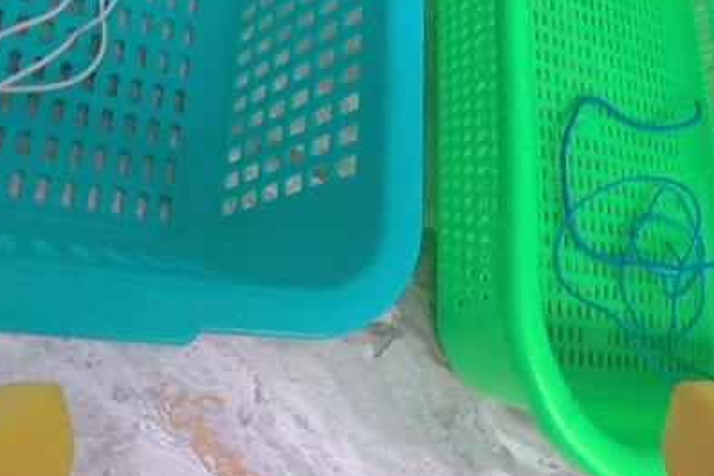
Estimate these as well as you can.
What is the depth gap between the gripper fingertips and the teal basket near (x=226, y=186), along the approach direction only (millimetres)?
172 mm or so.
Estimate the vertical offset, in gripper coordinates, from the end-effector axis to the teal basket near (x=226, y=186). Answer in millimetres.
It's 56 mm down in the gripper's frame.
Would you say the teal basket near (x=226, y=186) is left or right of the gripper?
I'd say left.
